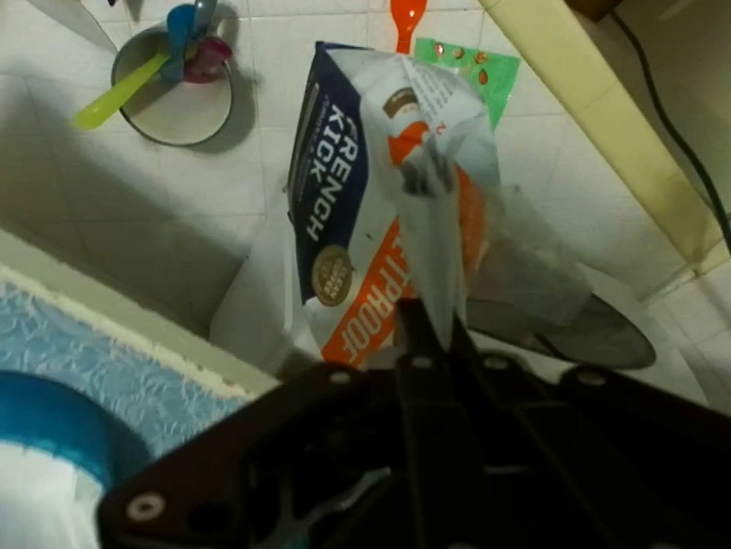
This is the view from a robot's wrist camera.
Compute the depth of the spot at <96, 63> in camera coordinates.
21.1 inches
The spot at <260, 251> vs the spot at <593, 384>, which is nearer the lens?
The spot at <593, 384>
How far does the camera sit from the spot at <493, 82>?
23.1 inches
please estimate depth for the spot at <197, 153>
24.0 inches
Taking depth into account, what's the distance between the spot at <260, 251> and the spot at <217, 282>?
3.9 inches
